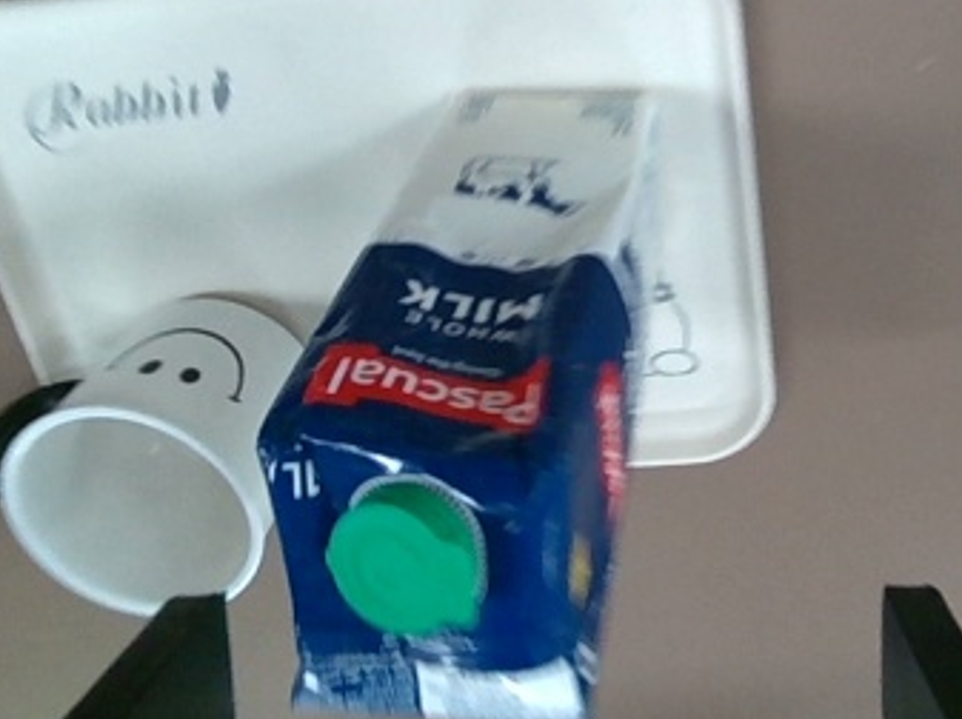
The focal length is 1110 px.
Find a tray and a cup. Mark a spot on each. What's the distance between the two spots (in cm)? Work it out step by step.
Tray: at (281, 87), depth ~ 41.4 cm
Cup: at (138, 489), depth ~ 43.6 cm
Difference across the image ~ 17.0 cm
Depth difference = 43.6 - 41.4 = 2.2 cm
Distance = sqrt(difference across the image**2 + depth difference**2) = sqrt(17.0**2 + 2.2**2) = 17.1 cm
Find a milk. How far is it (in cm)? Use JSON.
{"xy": [469, 446], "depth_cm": 23.6}
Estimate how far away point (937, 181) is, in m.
0.408
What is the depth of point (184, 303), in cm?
45.2
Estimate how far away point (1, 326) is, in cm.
47.7
